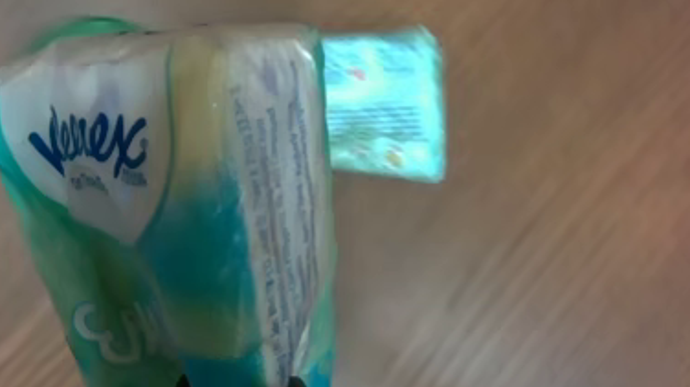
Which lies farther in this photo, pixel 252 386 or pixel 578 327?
pixel 578 327

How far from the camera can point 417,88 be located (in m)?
0.299

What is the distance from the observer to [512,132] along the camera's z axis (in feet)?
1.120

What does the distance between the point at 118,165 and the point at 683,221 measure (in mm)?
387

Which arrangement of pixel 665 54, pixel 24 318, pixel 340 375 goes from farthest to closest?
pixel 665 54
pixel 340 375
pixel 24 318

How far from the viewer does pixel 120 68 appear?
68 mm

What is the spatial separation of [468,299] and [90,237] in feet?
0.962

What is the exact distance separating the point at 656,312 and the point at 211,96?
1.263 feet

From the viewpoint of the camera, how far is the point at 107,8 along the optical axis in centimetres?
26.8

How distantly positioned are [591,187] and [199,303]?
0.329 meters

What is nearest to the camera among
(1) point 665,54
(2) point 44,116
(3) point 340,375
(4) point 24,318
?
(2) point 44,116

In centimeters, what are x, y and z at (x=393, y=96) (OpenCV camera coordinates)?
(2.2, -4.7, 29.6)

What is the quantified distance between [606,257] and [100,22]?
0.307 m

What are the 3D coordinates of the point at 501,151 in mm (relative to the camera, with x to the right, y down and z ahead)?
(84, -23, 341)

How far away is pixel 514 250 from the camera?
35.1cm

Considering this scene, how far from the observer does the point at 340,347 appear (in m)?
0.325

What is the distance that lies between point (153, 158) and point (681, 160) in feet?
1.241

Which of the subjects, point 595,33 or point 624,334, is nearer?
point 595,33

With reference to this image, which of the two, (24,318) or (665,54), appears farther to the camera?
(665,54)

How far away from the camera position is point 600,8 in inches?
13.71

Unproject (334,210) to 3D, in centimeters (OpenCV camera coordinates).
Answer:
(-0.6, 0.9, 31.5)

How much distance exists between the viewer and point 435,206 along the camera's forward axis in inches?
13.09

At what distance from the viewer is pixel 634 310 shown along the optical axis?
1.246ft
